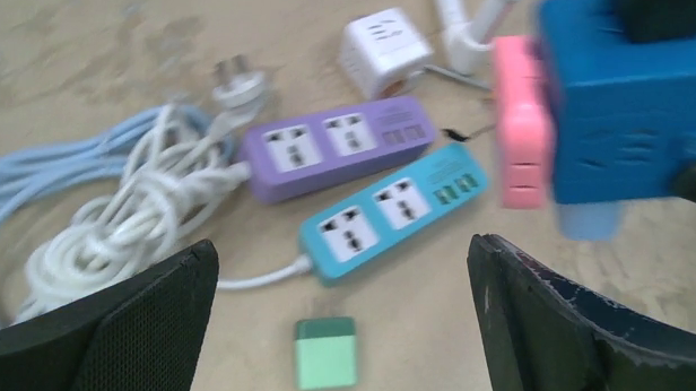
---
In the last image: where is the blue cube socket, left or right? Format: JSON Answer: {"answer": "right"}
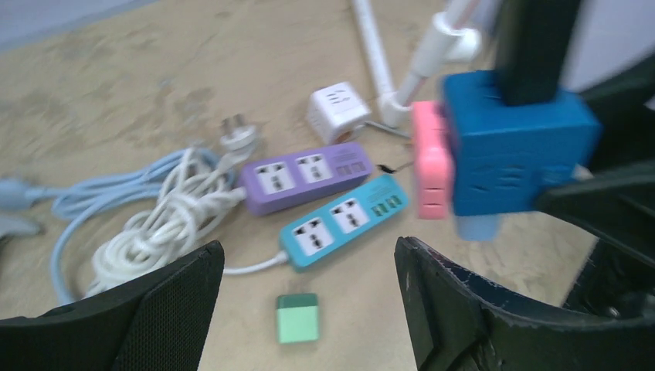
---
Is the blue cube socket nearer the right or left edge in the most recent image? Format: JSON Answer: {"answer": "right"}
